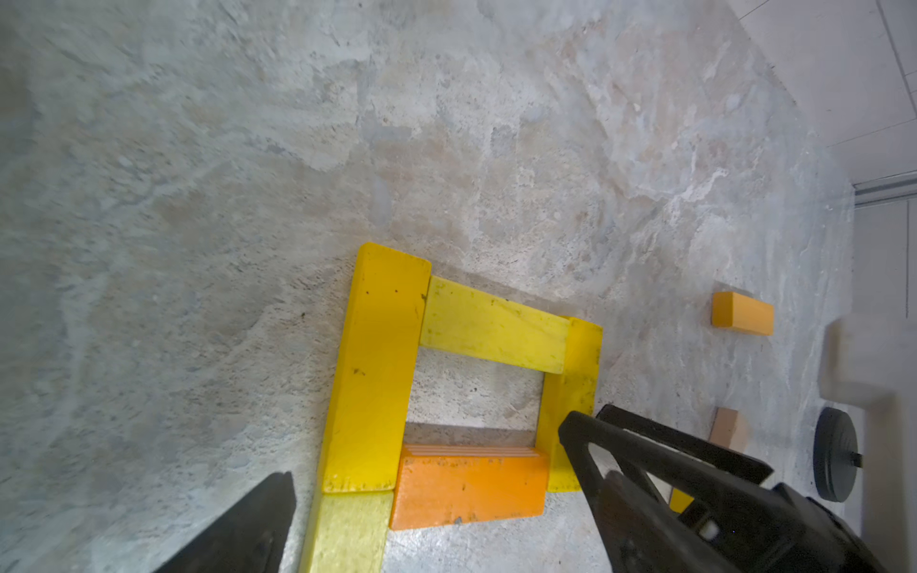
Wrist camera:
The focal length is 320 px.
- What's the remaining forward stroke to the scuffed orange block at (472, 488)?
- Approximately 3.1 cm
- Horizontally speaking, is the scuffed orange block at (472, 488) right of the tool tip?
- Yes
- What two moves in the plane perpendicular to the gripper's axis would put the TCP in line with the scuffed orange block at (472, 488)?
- 1.2 cm right, then 4.8 cm down
